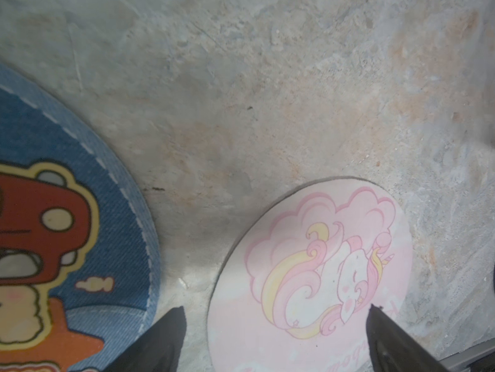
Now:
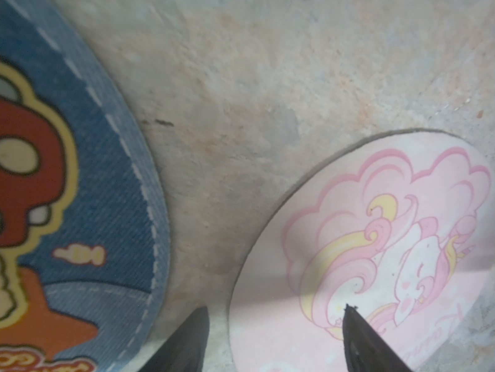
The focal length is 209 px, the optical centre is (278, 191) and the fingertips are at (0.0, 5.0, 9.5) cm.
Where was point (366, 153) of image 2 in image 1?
[300, 196]
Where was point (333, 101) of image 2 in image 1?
[273, 165]
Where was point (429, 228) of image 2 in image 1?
[355, 243]
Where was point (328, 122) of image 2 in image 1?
[271, 178]
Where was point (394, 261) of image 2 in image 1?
[333, 270]
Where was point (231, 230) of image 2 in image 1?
[206, 257]
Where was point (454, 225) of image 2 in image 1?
[374, 240]
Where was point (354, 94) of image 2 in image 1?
[287, 159]
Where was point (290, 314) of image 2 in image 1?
[255, 320]
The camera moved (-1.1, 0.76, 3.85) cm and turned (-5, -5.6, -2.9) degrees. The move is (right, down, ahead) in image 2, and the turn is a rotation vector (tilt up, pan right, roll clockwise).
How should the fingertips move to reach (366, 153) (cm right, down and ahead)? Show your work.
Same point in image 1: (300, 196)
Lens distortion: small
Corrected for the turn = (300, 196) rotated by (5, 5.6, 2.9) degrees = (321, 179)
Parallax in x = 321 - 366 = -45 px
Pixels from centre = 321 - 278 = 43 px
Depth = (focal length * move right - pixels from centre * move ahead) / parallax = (209 * (-1.1) - 43 * 3.85) / (-45) = (-229.9 - 165.55) / (-45) = -395.45 / (-45) = 8.8 cm
Right of the camera = (x - centre x) * depth / focal length = (366 - 278) * 8.8 / 209 = 3.7 cm
Down from the camera = (y - centre y) * depth / focal length = (153 - 191) * 8.8 / 209 = -1.6 cm
Offset = (right, down, depth) - fingertips = (3.7, -1.6, 8.8) - (0.0, 5.0, 9.5) = (3.7, -6.6, -0.7) cm
Between the fingers? no
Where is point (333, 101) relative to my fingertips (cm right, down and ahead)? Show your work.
Same point in image 1: (273, 165)
Lens distortion: small
Corrected for the turn = (273, 165) rotated by (5, 5.6, 2.9) degrees = (295, 146)
Parallax in y = 146 - 101 = 45 px
Pixels from centre = 146 - 191 = -45 px
Depth = (focal length * move down - pixels from centre * move ahead) / parallax = (209 * 0.76 - (-45) * 3.85) / 45 = (158.84 - (-173.25)) / 45 = 332.09 / 45 = 7.4 cm
Right of the camera ~ 1.9 cm
Down from the camera ~ -3.0 cm
Offset = (right, down, depth) - fingertips = (1.9, -3.0, 7.4) - (0.0, 5.0, 9.5) = (1.9, -8.0, -2.1) cm
Between the fingers? no
